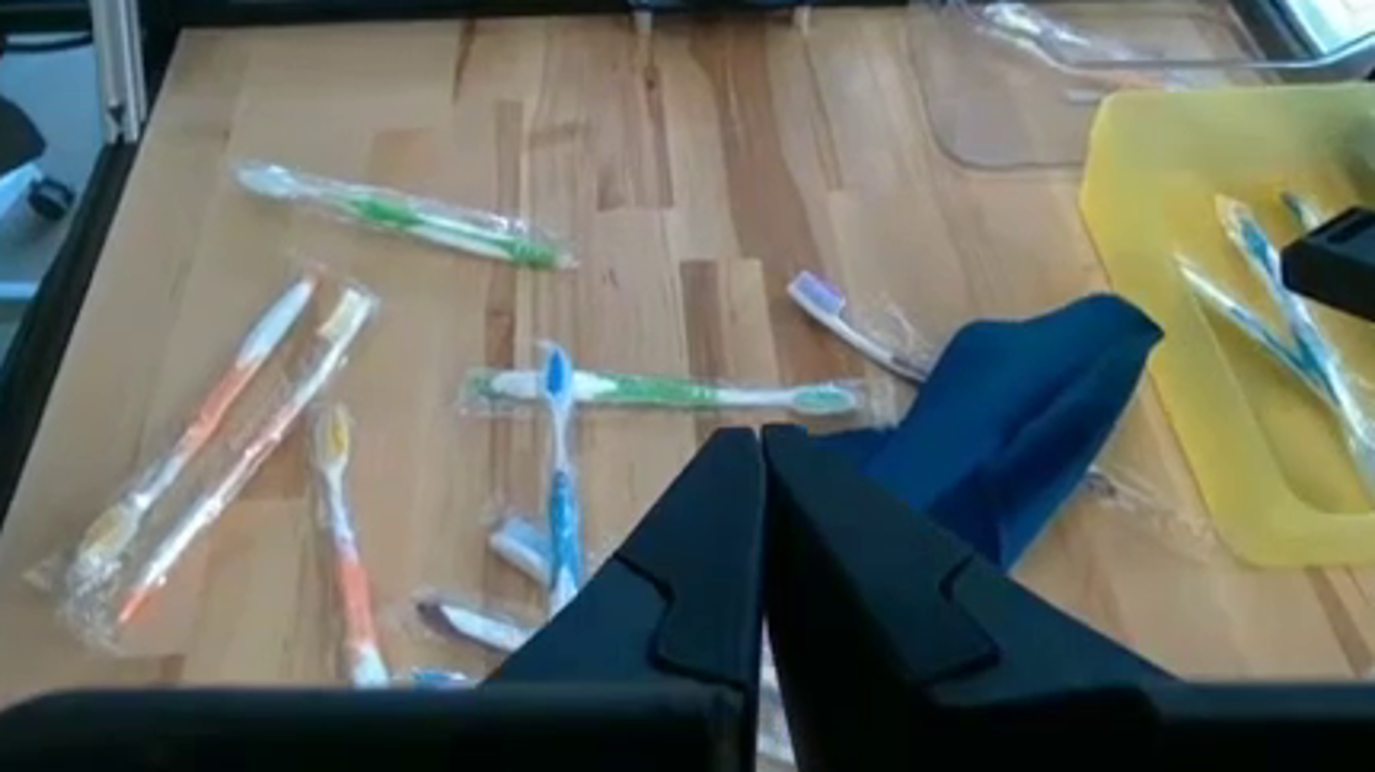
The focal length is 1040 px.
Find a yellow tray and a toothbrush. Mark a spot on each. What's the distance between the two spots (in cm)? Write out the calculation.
Yellow tray: at (1188, 145), depth: about 58.7 cm
Toothbrush: at (381, 208), depth: about 57.4 cm
Difference across the image: about 45.7 cm
Depth difference = 58.7 - 57.4 = 1.3 cm
Straight-line distance = sqrt(difference across the image^2 + depth difference^2) = sqrt(45.7^2 + 1.3^2) = 45.7 cm
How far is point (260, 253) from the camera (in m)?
0.560
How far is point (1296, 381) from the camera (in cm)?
51.9
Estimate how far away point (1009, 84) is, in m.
0.659
